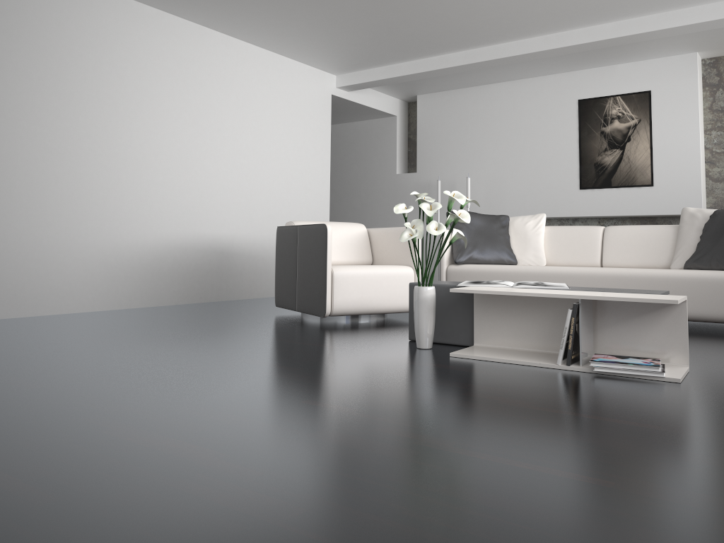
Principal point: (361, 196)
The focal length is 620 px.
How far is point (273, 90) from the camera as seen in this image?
640 cm

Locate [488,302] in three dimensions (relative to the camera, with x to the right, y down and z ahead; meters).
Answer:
(0.64, 0.53, 3.12)

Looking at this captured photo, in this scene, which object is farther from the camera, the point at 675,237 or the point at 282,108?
the point at 282,108

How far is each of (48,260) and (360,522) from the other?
13.1ft

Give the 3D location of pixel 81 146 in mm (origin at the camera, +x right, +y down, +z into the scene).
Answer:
(-2105, -381, 4675)

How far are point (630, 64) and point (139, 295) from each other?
212 inches

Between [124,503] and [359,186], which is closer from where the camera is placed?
[124,503]

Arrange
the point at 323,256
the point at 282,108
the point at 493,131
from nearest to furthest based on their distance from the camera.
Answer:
the point at 323,256 → the point at 282,108 → the point at 493,131

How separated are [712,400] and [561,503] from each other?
46.5 inches

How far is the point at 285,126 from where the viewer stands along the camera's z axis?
651cm

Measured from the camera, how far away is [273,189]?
6339mm

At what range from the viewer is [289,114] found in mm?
6575

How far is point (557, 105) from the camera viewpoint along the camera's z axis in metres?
7.05

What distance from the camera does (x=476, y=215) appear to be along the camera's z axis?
5.17 meters

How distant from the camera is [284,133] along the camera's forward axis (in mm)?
6499

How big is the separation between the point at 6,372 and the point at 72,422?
0.88 m

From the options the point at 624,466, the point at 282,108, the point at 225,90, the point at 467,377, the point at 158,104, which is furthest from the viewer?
the point at 282,108

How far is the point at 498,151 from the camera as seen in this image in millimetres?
7421

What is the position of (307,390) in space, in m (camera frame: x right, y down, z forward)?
(-0.19, 0.68, 2.19)

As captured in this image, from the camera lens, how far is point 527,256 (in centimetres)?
506

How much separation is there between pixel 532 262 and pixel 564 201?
84.3 inches

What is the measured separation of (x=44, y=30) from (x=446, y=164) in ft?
15.7

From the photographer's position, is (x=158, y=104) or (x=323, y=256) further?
(x=158, y=104)
